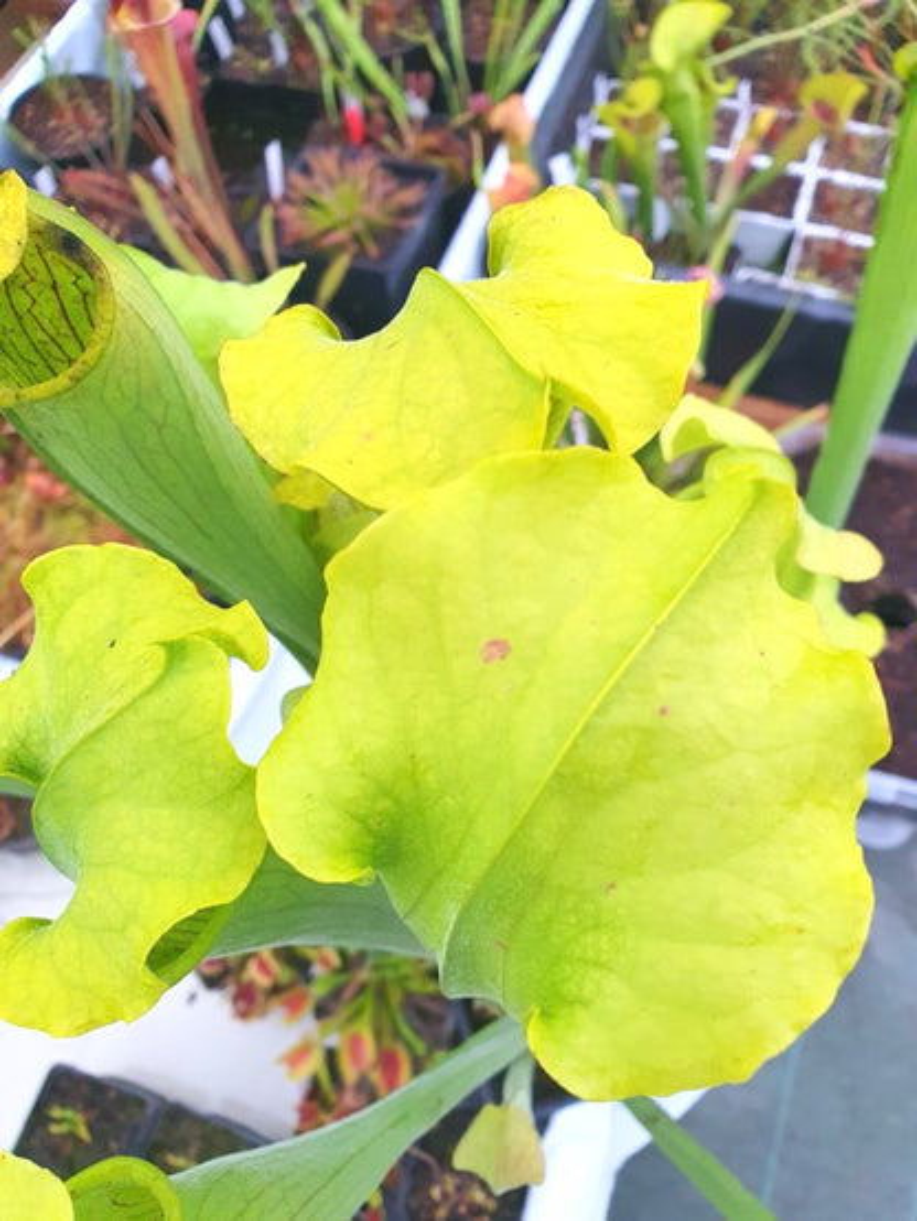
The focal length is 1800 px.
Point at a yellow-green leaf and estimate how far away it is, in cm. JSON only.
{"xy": [594, 763], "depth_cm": 29.2}
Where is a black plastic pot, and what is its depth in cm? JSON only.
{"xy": [120, 1127], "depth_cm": 61.0}
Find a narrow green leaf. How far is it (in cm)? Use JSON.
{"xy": [344, 1147], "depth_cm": 40.9}
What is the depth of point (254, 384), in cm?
33.0
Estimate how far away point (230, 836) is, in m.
0.308
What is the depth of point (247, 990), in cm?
62.9
